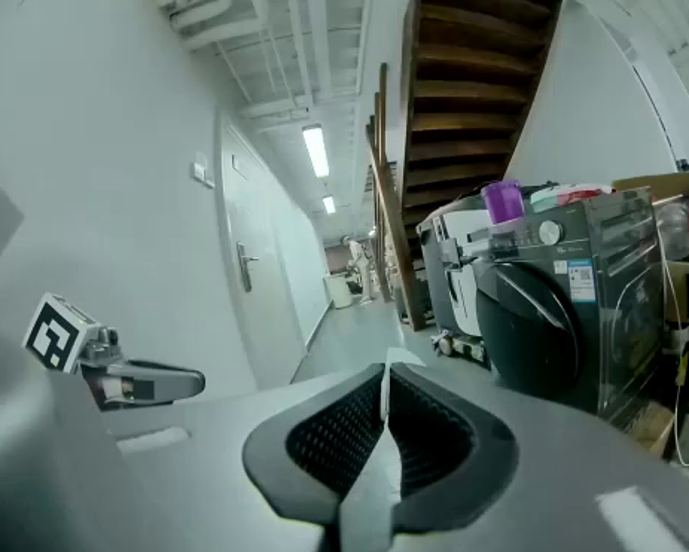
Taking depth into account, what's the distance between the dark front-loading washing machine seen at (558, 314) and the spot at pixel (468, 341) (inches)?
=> It's about 38.7 inches.
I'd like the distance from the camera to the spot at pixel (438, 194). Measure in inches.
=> The spot at pixel (438, 194) sits about 85.0 inches away.
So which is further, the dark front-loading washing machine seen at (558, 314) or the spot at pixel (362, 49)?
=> Probably the spot at pixel (362, 49).
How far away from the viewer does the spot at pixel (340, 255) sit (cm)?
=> Estimated at 409.2 centimeters.
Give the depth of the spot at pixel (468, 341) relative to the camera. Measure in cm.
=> About 131.1 centimeters from the camera.
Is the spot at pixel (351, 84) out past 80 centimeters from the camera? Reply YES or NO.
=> YES
